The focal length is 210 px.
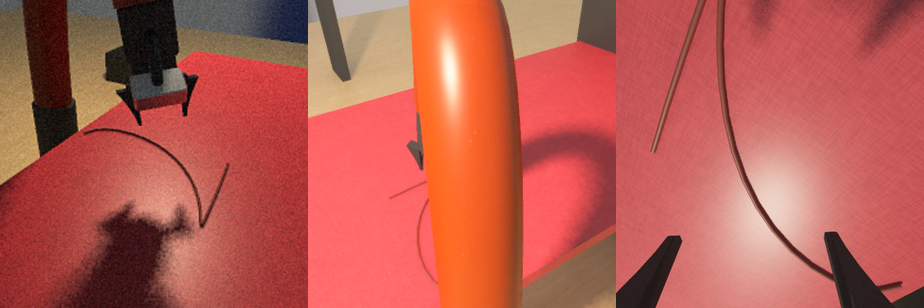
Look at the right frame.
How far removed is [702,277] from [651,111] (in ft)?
0.68

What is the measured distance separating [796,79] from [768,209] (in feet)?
0.39

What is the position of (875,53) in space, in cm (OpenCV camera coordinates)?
(6.7, -6.4, 13.3)

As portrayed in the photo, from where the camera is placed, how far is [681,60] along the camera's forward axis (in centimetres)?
15.2

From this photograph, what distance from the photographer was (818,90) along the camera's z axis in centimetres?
14.8

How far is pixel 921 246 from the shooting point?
18.7 centimetres

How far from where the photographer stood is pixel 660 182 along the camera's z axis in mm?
211

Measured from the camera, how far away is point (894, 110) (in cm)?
14.4

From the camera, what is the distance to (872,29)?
128mm

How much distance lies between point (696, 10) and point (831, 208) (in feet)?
0.59

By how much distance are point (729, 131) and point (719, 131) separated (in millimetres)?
11

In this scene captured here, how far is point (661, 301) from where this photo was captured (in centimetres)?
30.6

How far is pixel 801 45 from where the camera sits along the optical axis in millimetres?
138

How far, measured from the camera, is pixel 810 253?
0.21 m

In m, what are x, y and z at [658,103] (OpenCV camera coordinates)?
(-0.091, -0.041, 0.175)

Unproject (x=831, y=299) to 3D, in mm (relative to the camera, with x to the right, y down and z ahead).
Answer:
(70, 165, 239)

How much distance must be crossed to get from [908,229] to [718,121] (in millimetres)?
186
